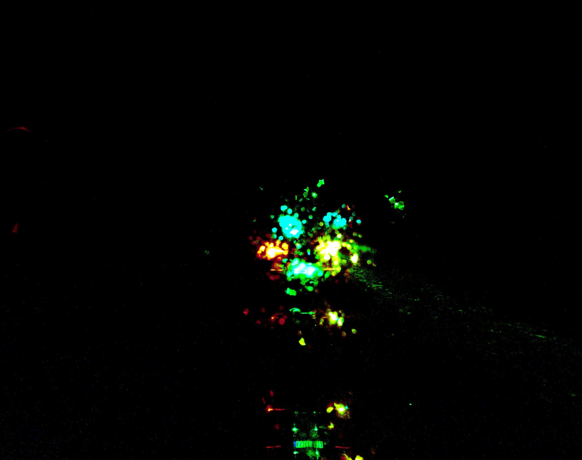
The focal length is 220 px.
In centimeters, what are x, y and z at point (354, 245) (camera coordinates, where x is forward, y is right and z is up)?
(1407, 385, -108)

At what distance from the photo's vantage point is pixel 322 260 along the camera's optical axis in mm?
4931

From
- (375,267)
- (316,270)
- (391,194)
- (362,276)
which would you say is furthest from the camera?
(391,194)

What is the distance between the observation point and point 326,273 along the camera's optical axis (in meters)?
4.90

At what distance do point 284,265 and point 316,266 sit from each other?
0.73 m

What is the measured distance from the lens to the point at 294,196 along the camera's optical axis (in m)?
50.1

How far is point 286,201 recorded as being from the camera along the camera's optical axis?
166 ft

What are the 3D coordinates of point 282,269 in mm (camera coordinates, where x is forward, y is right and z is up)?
(4944, -277, -911)

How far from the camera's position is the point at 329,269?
16.2 ft

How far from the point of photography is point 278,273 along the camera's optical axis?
16.3 ft

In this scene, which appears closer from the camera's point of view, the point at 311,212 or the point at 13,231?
the point at 13,231

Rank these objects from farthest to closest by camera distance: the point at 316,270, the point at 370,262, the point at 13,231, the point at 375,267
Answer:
the point at 13,231
the point at 370,262
the point at 375,267
the point at 316,270

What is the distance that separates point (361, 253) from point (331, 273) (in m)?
7.68

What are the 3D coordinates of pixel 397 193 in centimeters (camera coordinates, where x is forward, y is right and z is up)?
(1773, 832, 281)

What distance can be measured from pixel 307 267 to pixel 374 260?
5355 millimetres

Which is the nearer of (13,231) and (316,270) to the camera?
(316,270)

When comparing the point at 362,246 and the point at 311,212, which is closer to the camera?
the point at 362,246

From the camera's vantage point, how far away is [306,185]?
171ft

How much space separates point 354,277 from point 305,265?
240 centimetres

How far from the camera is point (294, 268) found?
487cm

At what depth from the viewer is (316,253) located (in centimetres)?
497

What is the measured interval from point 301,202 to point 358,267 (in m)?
42.6

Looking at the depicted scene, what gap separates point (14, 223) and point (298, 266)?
46.4ft
